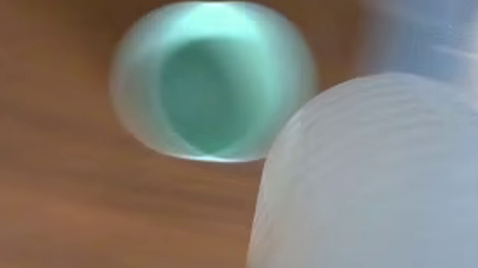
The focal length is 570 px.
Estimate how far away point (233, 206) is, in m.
0.36
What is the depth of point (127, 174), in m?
0.34
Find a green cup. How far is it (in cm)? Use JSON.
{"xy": [212, 79], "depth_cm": 35.0}
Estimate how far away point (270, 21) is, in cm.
37.5
